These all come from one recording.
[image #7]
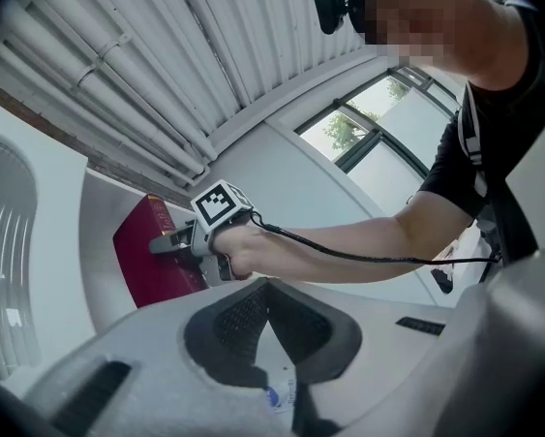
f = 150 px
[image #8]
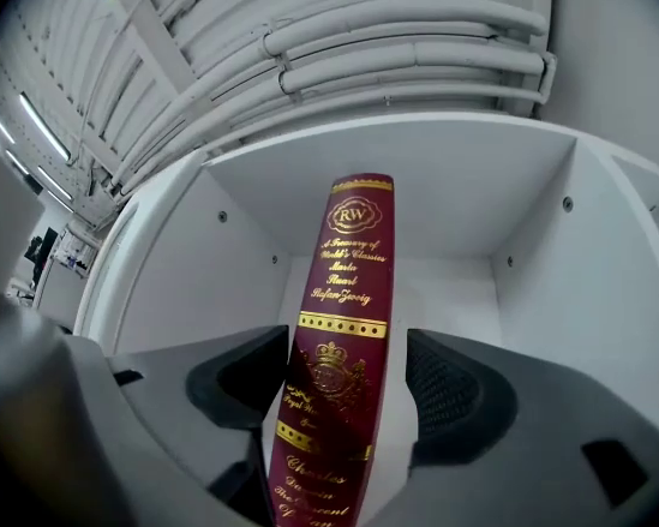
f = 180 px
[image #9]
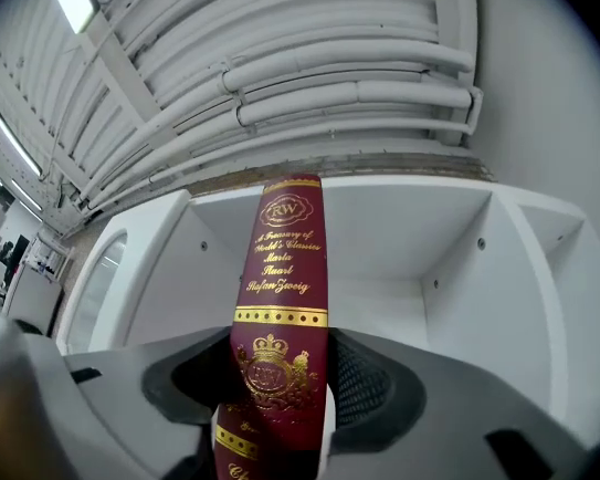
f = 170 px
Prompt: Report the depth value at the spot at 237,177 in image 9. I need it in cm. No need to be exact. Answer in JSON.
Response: {"answer_cm": 84}

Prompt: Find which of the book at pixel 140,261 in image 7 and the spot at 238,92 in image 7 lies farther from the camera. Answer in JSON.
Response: {"answer": "spot at 238,92 in image 7"}

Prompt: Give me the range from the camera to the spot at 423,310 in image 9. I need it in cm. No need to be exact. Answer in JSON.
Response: {"answer_cm": 28}

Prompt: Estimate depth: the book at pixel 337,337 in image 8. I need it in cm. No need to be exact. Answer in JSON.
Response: {"answer_cm": 8}

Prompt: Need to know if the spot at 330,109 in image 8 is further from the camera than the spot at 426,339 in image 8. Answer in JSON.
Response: {"answer": true}

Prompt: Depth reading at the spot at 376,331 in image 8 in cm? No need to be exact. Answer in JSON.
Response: {"answer_cm": 9}

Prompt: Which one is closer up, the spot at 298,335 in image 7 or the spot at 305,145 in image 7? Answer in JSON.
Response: {"answer": "spot at 298,335 in image 7"}

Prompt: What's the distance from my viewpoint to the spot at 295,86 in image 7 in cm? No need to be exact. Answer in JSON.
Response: {"answer_cm": 116}

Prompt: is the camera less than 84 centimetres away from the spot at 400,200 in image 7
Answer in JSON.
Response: {"answer": false}

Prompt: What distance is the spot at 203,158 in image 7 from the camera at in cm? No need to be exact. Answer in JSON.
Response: {"answer_cm": 109}

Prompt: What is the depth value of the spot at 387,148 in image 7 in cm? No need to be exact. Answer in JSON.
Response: {"answer_cm": 130}

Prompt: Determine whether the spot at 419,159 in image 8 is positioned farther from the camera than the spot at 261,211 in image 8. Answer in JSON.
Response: {"answer": false}

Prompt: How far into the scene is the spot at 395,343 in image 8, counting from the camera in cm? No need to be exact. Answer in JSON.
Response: {"answer_cm": 25}

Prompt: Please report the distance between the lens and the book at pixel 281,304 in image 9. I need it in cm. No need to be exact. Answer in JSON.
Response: {"answer_cm": 8}

